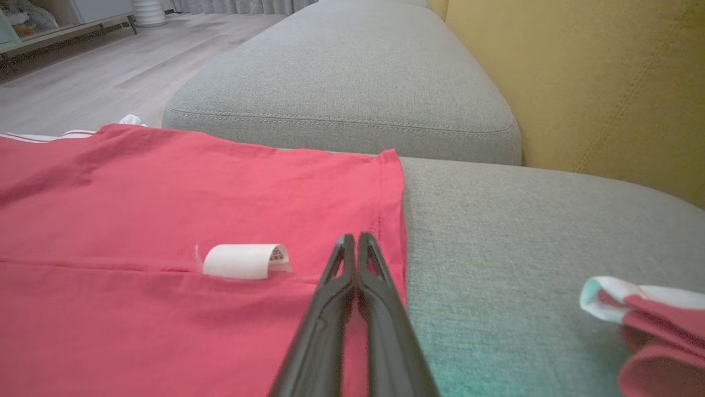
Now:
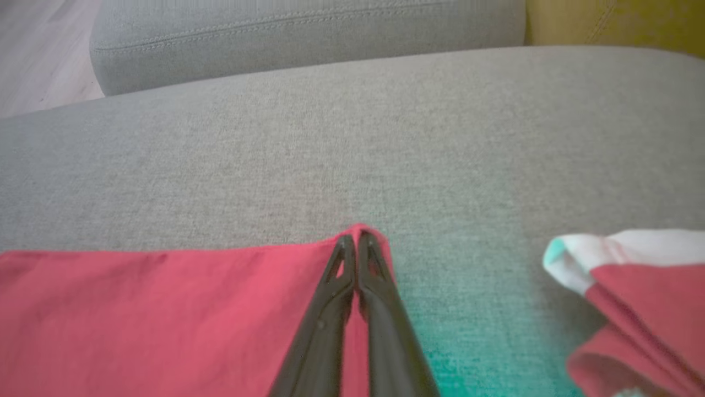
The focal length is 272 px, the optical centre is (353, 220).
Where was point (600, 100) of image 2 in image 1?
[595, 206]
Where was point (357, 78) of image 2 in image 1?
[403, 164]
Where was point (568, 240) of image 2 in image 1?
[600, 279]
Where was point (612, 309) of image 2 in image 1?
[649, 323]
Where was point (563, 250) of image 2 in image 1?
[597, 288]
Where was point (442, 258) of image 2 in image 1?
[488, 299]
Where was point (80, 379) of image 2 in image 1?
[125, 358]
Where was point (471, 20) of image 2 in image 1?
[480, 147]
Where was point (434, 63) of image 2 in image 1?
[461, 165]
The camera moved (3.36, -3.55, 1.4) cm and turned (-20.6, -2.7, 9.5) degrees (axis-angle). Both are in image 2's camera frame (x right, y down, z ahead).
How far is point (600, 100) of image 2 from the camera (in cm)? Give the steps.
Match in image 1: (595, 206)
Lens distortion: too large to triangulate
Estimated depth ≈ 15.0 cm
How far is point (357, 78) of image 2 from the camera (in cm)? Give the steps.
Match in image 1: (403, 164)
Lens distortion: small
Without the rotation = (403, 164) rotated by (20.6, 2.7, -9.5) degrees = (405, 37)
Parallax in x = 405 - 357 = 48 px
Pixels from centre = 405 - 353 = 52 px
Depth = (focal length × move right - pixels from centre × move ahead) / parallax = (272 × 3.36 - 52 × 1.4) / 48 = (913.92 - 72.8) / 48 = 841.12 / 48 = 17.5 cm
